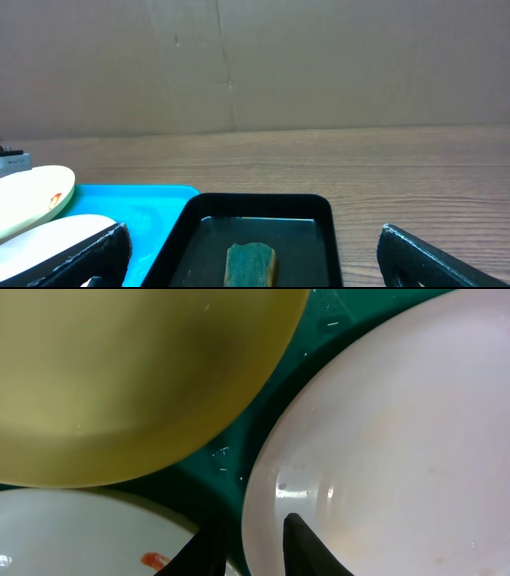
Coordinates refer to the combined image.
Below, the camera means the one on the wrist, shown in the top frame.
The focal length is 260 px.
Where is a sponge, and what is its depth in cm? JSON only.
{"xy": [251, 266], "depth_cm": 26.2}
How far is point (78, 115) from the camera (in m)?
0.703
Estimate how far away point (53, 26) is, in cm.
59.6
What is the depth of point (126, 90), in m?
0.647
